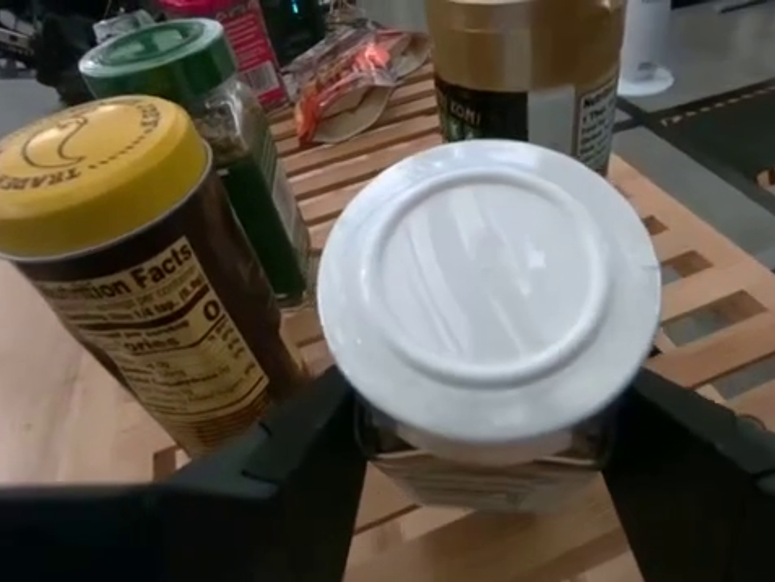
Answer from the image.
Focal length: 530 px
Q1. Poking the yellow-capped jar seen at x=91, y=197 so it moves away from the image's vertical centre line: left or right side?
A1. right

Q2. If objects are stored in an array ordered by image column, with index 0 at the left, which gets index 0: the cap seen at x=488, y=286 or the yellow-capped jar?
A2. the yellow-capped jar

